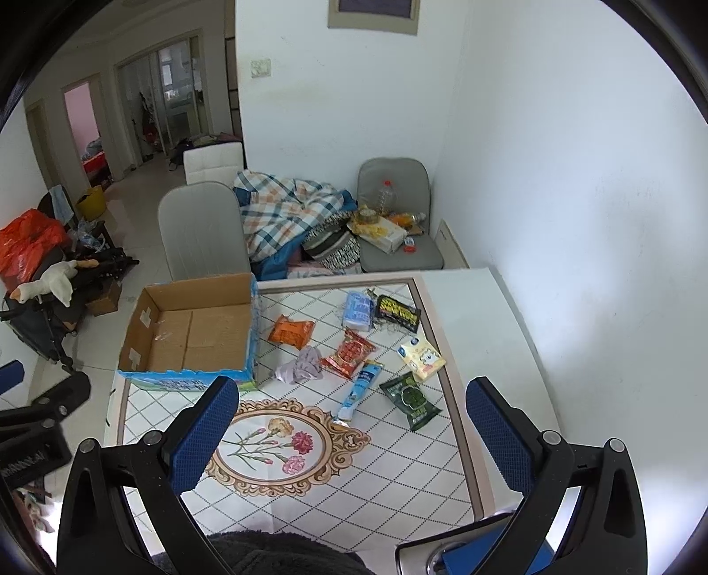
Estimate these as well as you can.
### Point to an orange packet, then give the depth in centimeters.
(291, 331), 60.0 centimetres

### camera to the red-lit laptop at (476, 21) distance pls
There isn't a red-lit laptop in this view.

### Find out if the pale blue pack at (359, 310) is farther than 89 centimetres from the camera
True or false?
false

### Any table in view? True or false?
true

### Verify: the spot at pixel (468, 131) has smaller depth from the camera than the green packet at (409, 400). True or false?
false

